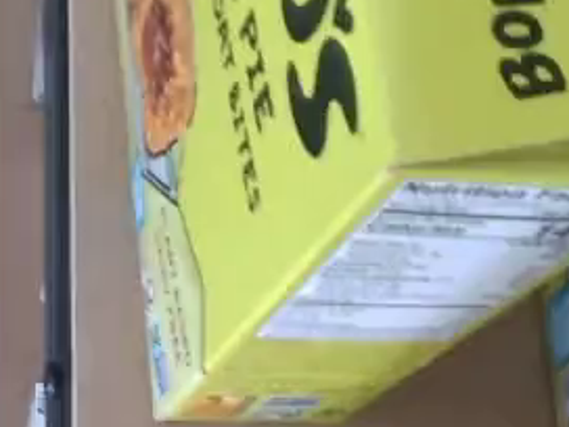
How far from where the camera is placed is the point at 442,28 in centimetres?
18.6

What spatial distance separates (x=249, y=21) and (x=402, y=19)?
5.1 centimetres

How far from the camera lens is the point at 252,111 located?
231 millimetres

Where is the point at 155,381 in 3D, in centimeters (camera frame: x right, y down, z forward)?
(-3.1, 4.1, 30.4)

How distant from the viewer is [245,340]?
0.807ft

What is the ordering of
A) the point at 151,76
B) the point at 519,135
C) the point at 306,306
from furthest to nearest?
1. the point at 151,76
2. the point at 306,306
3. the point at 519,135

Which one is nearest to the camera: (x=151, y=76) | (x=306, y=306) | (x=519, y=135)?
(x=519, y=135)

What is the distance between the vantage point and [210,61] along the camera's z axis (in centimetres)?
25.3

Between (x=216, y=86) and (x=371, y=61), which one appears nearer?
(x=371, y=61)

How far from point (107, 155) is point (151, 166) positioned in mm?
40

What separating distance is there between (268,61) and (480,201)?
2.01 inches

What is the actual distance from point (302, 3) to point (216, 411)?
0.408 feet

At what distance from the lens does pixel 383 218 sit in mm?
194

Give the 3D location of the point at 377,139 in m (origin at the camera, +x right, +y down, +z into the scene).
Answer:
(0.013, -0.011, 0.182)

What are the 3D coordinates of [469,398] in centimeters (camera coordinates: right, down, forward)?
(4.7, 4.8, 32.8)

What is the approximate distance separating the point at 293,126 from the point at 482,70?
0.040m

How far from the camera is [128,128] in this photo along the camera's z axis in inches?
12.94

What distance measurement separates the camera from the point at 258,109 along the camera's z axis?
228mm

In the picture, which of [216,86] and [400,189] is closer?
[400,189]

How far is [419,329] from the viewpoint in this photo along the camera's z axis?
0.249 metres

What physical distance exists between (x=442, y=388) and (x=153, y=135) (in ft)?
0.330

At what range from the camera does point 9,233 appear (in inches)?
39.03
